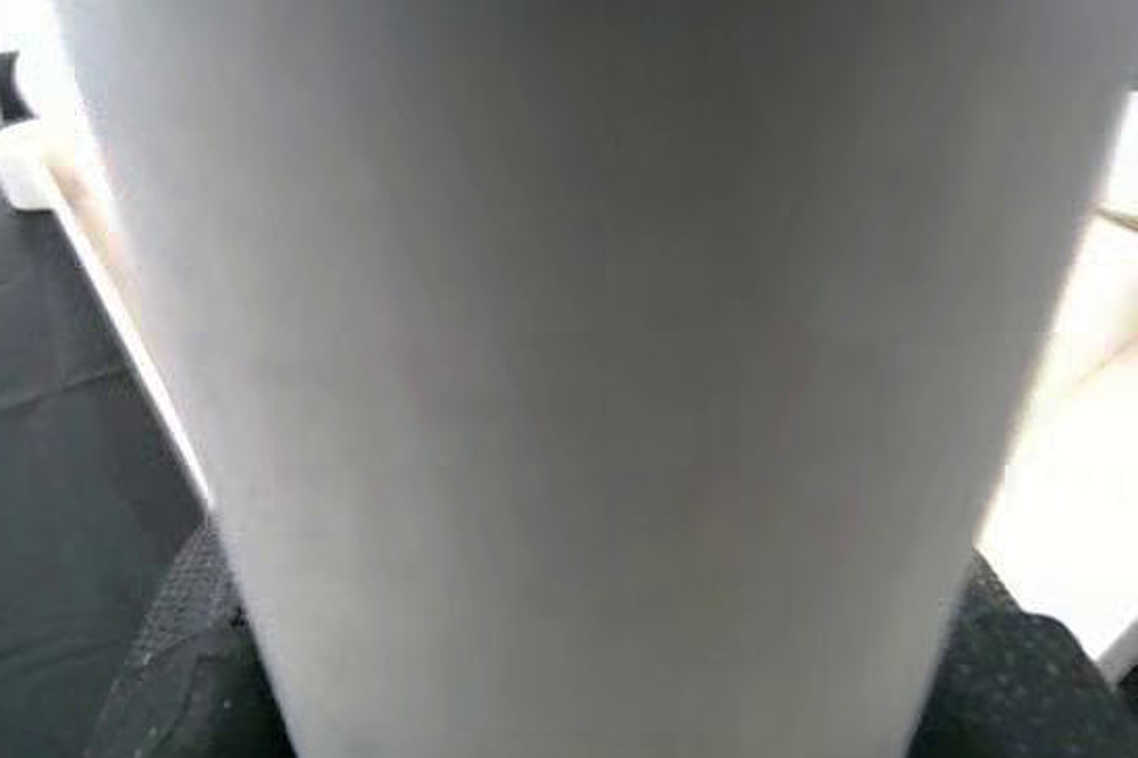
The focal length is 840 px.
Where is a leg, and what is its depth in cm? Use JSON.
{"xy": [578, 279], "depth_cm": 4.4}
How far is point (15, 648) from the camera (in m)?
0.283
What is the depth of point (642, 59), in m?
0.040
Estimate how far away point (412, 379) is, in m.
0.048
